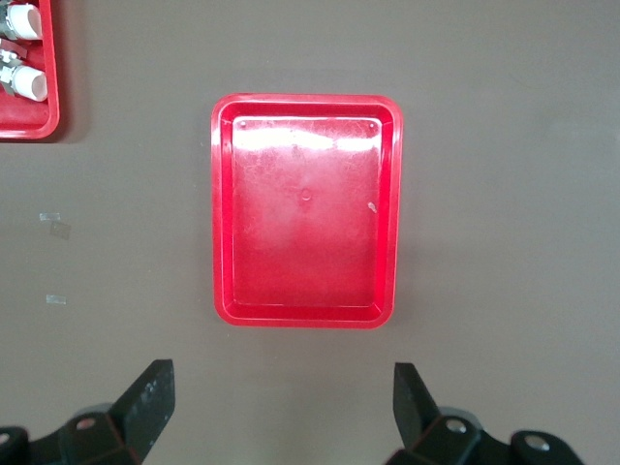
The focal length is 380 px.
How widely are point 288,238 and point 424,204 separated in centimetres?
21.0

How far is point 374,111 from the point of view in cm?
52.7

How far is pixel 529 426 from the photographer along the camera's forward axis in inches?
23.76

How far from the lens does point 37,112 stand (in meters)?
0.543

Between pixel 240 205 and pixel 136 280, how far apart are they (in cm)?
20.5

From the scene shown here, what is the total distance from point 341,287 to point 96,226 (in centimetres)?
38.8

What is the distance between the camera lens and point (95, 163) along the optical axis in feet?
1.834

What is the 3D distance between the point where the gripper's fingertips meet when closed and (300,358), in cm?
45.3

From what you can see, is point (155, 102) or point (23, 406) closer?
point (155, 102)

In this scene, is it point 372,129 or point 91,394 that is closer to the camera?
point 372,129

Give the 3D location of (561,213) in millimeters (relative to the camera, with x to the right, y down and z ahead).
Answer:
(373, -31, 556)

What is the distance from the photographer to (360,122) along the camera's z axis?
54.1cm

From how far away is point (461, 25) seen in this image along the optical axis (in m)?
0.523

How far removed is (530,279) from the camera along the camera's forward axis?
0.571m

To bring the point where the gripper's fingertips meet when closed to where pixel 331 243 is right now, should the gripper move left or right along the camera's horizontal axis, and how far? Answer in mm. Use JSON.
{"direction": "right", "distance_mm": 40}

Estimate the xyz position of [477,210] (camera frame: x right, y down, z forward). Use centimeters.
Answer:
(24.6, -3.5, 55.8)

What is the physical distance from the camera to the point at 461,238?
0.564 m

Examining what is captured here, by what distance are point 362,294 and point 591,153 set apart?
0.394 meters

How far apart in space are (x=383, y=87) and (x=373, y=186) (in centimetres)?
14.1

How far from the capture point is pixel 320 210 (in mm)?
561

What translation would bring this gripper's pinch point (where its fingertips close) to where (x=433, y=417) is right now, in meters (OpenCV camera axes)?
(0.048, -0.004, -0.050)

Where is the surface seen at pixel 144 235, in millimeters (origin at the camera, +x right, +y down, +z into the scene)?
(-257, 3, 573)

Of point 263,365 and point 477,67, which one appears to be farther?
point 263,365

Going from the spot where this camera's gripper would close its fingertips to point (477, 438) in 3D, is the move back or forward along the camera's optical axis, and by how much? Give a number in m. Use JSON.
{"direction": "back", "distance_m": 0.064}

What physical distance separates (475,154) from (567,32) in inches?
8.12
